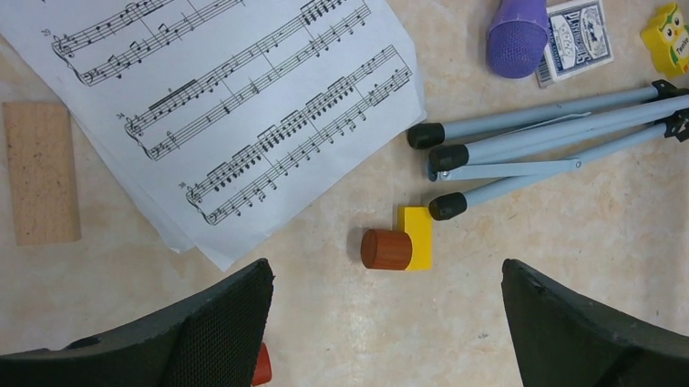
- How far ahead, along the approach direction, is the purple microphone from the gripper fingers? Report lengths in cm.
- Looks like 23.0 centimeters.
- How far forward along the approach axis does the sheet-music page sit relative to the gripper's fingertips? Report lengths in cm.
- About 14.6 centimeters along the axis.
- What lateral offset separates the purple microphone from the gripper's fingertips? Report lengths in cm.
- Best guess: 10.4 centimeters to the right.
